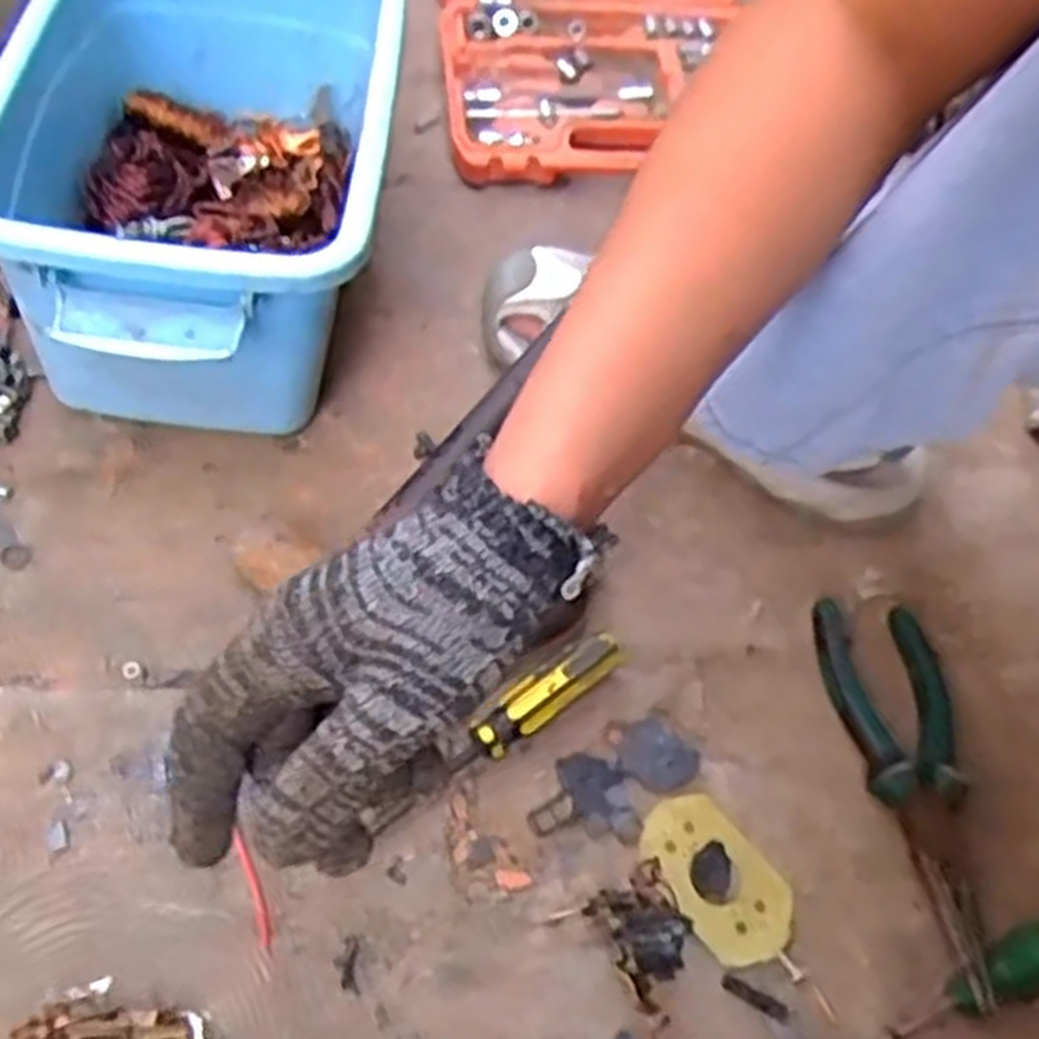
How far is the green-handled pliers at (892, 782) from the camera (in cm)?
51.6
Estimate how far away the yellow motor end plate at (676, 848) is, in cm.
48.4
